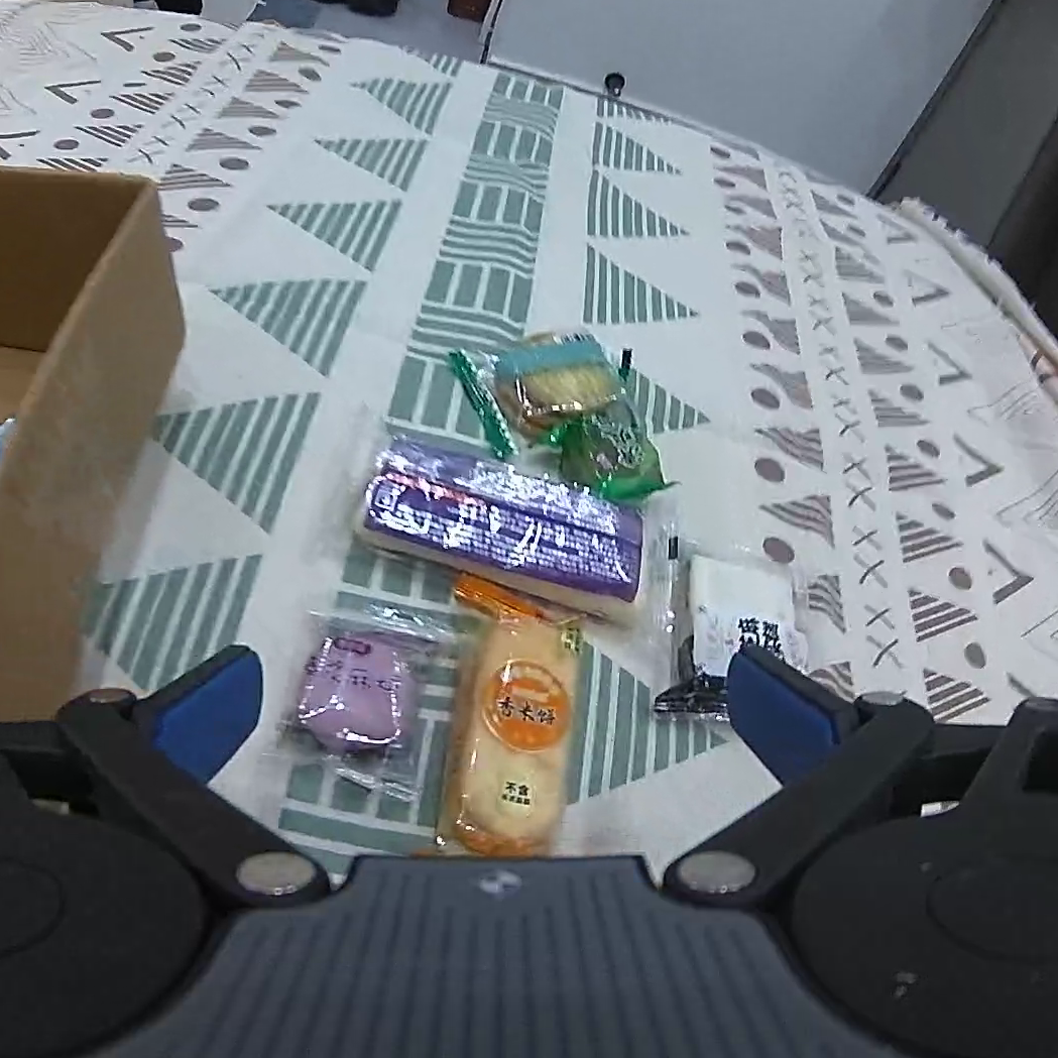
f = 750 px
Q1. Turning the image 90 degrees clockwise, in which half would the round purple snack land, bottom or top?
A1. top

Q2. If a hook dragged the round purple snack horizontally until it lined up with the picture's centre, would it move left or right?
A2. right

